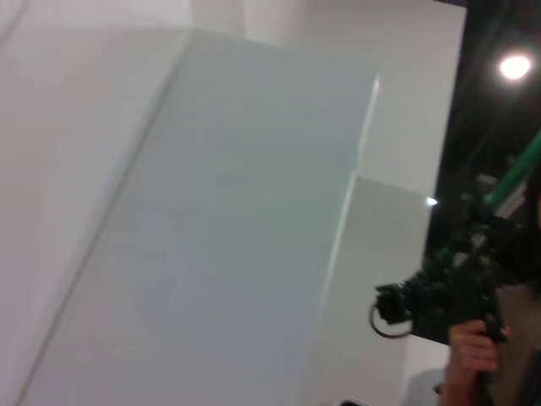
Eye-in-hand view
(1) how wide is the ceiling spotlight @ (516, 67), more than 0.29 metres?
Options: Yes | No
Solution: No
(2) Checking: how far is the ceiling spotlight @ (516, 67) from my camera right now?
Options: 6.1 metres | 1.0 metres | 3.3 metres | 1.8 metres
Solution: 3.3 metres
